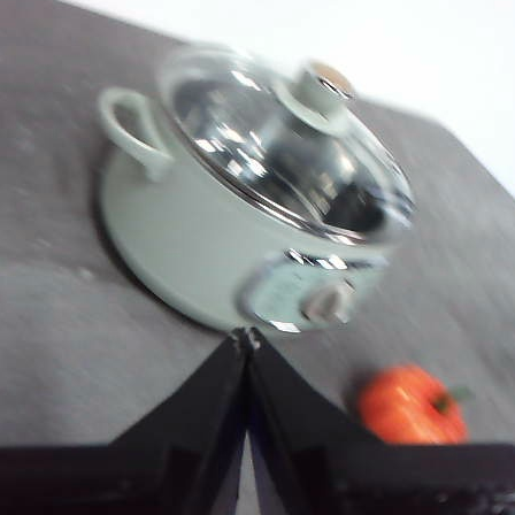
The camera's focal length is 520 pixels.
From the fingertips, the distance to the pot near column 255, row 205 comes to 0.20 m.
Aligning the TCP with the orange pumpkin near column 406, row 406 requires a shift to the right.
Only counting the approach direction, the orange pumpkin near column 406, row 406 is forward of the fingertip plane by 0.22 m.
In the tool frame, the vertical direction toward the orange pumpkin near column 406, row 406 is down.
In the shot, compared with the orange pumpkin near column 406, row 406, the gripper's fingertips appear higher.
